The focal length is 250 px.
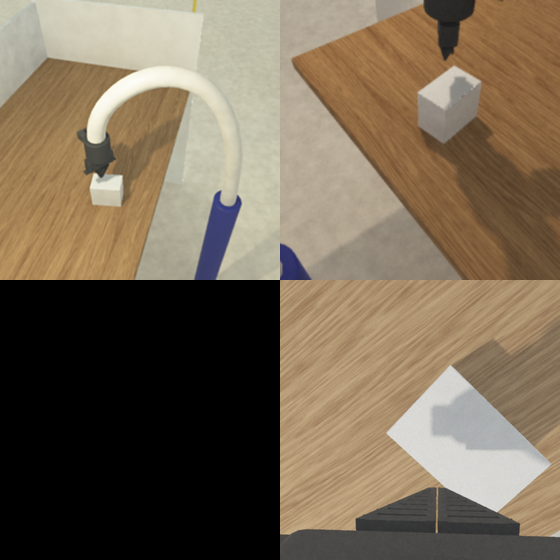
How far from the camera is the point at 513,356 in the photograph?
232 mm

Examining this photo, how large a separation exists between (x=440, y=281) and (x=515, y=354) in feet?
0.311

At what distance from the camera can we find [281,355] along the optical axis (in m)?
0.252

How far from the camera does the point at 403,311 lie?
0.234 meters

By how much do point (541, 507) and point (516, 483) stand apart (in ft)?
0.395

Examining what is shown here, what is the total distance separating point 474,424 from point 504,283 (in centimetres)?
14.4

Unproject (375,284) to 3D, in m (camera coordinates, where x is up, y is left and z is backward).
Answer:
(0.124, 0.040, -0.232)

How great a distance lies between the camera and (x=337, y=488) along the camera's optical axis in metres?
0.273

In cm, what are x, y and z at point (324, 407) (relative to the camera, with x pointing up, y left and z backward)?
(1.2, 9.6, -25.8)

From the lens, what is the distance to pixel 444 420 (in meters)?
0.162

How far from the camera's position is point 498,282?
222 mm

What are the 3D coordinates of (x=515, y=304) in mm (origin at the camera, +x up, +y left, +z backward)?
(105, -86, -224)

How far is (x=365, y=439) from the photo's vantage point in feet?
0.853

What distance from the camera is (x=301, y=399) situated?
0.847 feet

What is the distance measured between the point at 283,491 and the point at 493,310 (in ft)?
0.933

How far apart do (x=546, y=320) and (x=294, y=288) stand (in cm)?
23.5

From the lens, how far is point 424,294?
0.752 ft
